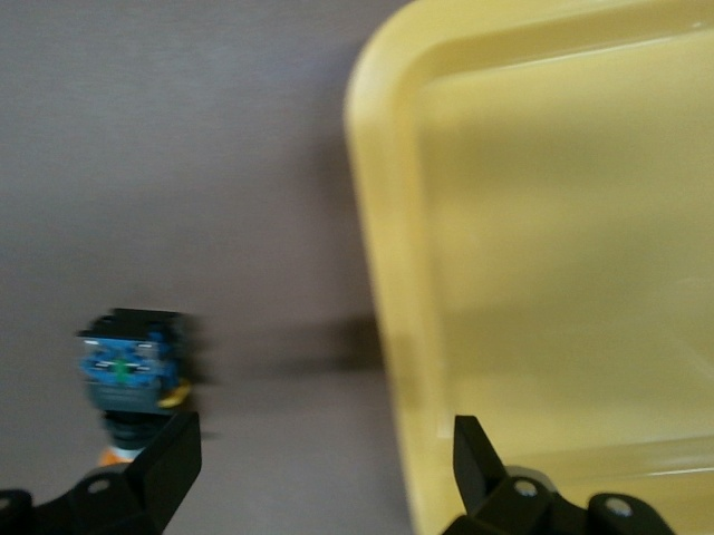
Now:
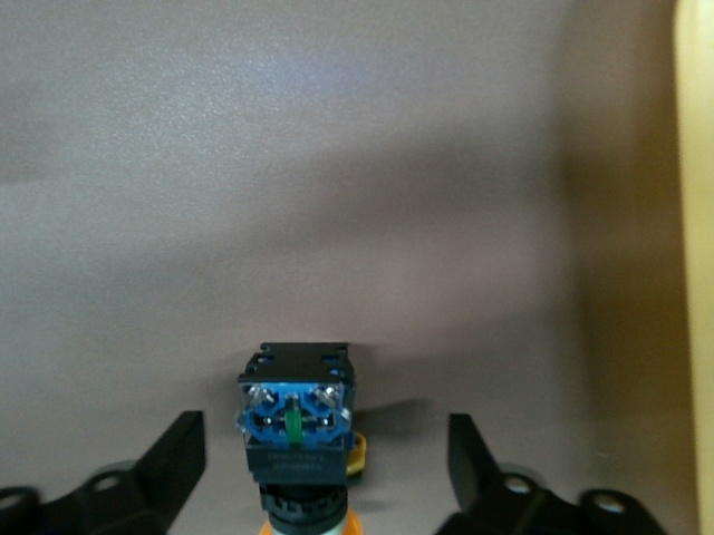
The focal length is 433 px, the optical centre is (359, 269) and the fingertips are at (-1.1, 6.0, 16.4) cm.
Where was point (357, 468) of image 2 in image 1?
[174, 403]
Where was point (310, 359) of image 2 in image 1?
[138, 323]
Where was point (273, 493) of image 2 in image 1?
[111, 417]
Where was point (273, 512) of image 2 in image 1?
[111, 430]
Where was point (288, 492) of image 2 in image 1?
[123, 417]
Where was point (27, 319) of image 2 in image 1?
out of view
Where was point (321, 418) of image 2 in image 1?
[140, 365]
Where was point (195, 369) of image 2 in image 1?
[63, 323]
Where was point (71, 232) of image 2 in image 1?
out of view
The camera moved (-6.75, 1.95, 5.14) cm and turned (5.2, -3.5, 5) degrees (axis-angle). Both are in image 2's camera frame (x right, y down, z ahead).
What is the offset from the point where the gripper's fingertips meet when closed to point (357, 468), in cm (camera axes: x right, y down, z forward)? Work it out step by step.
In image 1: (174, 403)
Lens distortion: small
With the camera's turn undone = (174, 403) rotated by (-5.2, 3.5, -5) degrees = (213, 459)
Shift in x = 213 - 357 = -144 px
Pixels from centre = 213 - 359 = -146 px
Depth = (focal length * move right - pixels from centre * move ahead) / shift = (433 * (-6.75) - (-146) * 5.14) / (-144) = (-2922.75 - (-750.44)) / (-144) = -2172.31 / (-144) = 15.1 cm
Right of the camera = (x - centre x) * depth / focal length = (357 - 359) * 15.1 / 433 = -0.1 cm
Down from the camera = (y - centre y) * depth / focal length = (468 - 269) * 15.1 / 433 = 6.9 cm
From the fingertips = (right, down, depth) - fingertips = (-0.1, 6.9, 15.1) - (-1.1, 6.0, 16.4) = (1.0, 0.9, -1.3) cm
Between the fingers? yes
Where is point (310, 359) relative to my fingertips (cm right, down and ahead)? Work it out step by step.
In image 1: (138, 323)
Lens distortion: small
With the camera's turn undone = (138, 323) rotated by (-5.2, 3.5, -5) degrees = (174, 379)
Shift in x = 174 - 310 = -136 px
Pixels from centre = 174 - 359 = -185 px
Depth = (focal length * move right - pixels from centre * move ahead) / shift = (433 * (-6.75) - (-185) * 5.14) / (-136) = (-2922.75 - (-950.9)) / (-136) = -1971.85 / (-136) = 14.5 cm
Right of the camera = (x - centre x) * depth / focal length = (310 - 359) * 14.5 / 433 = -1.6 cm
Down from the camera = (y - centre y) * depth / focal length = (359 - 269) * 14.5 / 433 = 3.0 cm
From the fingertips = (right, down, depth) - fingertips = (-1.6, 3.0, 14.5) - (-1.1, 6.0, 16.4) = (-0.5, -3.0, -1.9) cm
Between the fingers? no
